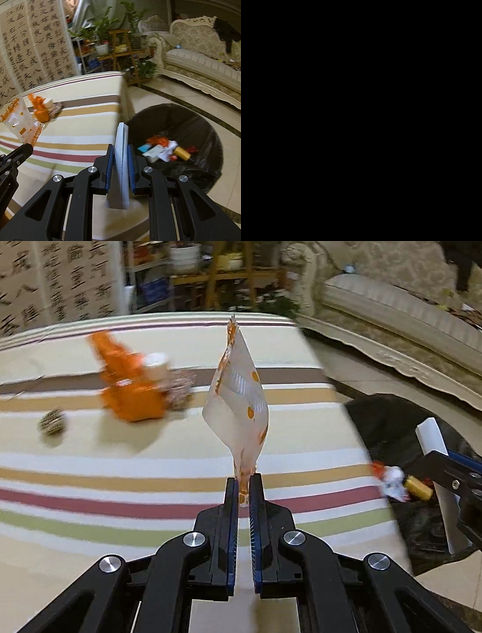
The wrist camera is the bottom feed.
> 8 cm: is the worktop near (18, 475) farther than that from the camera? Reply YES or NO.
YES
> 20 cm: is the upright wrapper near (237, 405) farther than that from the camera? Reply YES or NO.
NO
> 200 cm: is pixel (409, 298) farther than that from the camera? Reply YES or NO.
NO
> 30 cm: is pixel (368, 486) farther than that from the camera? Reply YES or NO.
NO
